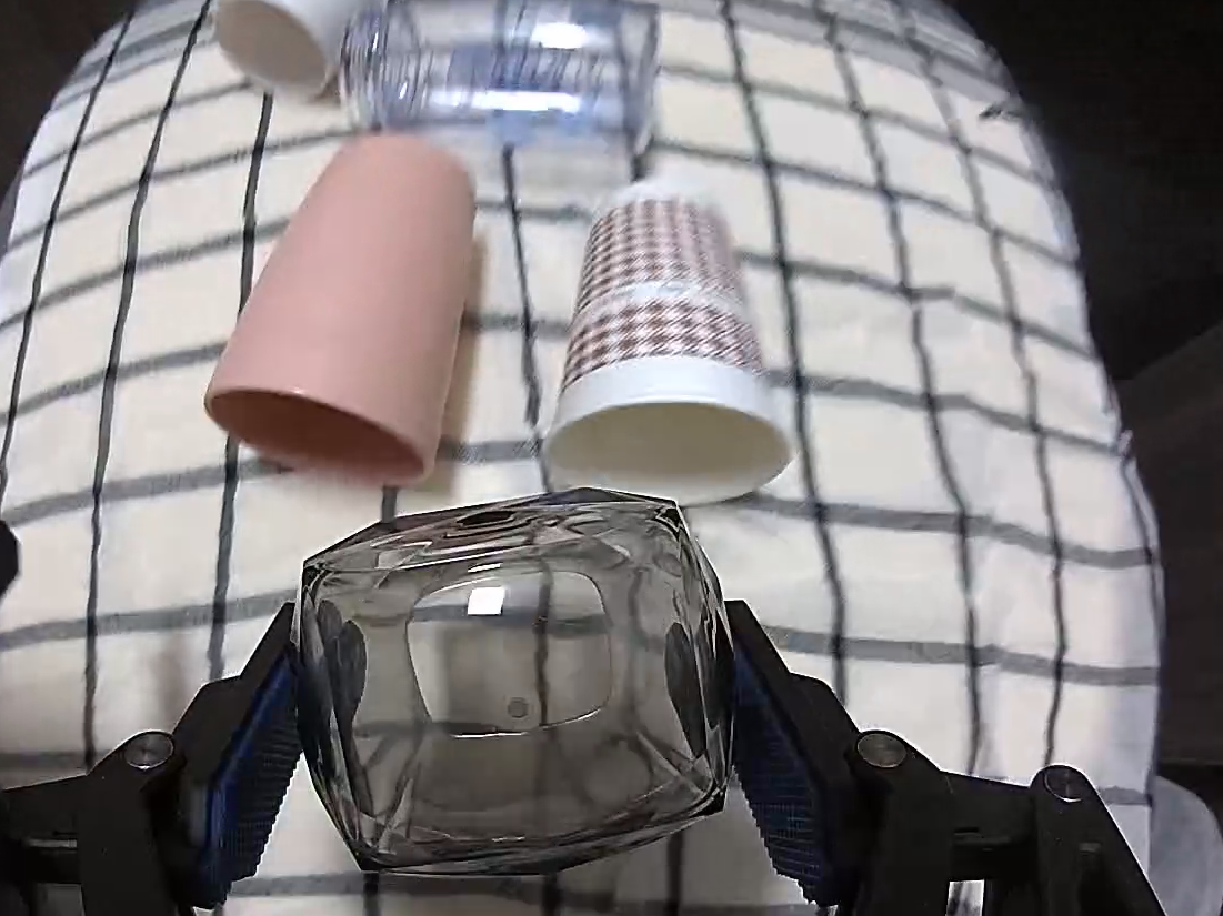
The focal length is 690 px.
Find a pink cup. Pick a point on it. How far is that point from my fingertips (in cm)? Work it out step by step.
Where the fingertips would meet: at (519, 626), depth ≈ 12.9 cm
Pink cup: at (333, 373), depth ≈ 17.7 cm
Ahead = object depth − fingertip depth = 17.7 − 12.9 = 4.8 cm
Right of the fingertips ≈ -4.9 cm
Down from the fingertips ≈ -5.4 cm
Straight-line distance = √(ahead² + right² + down²) = √(4.8² + (-4.9)² + (-5.4)²) = 8.7 cm
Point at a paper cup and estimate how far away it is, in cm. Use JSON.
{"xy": [667, 403], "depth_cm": 17.3}
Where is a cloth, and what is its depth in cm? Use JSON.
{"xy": [950, 554], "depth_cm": 22.0}
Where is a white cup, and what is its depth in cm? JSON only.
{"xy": [283, 22], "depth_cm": 25.2}
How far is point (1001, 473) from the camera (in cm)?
22.8
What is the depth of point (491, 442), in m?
0.24
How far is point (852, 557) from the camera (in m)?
0.22
